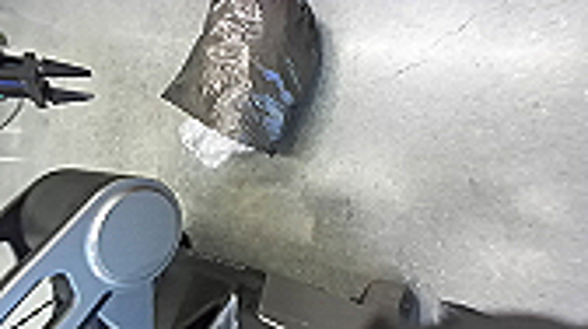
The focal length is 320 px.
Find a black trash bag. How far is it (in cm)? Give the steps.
Location: (243, 85)
Opposite edges: (200, 35), (308, 91)
Size in pixels = √((308 − 200)² + (91 − 35)²) = 122 px
Physical size ≈ 23.1 cm
Depth = focal length × physical size / size in pixels = 320 × 23.1 / 122 = 60.6 cm
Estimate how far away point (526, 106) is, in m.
0.485
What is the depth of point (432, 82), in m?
0.559
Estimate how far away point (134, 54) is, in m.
1.063
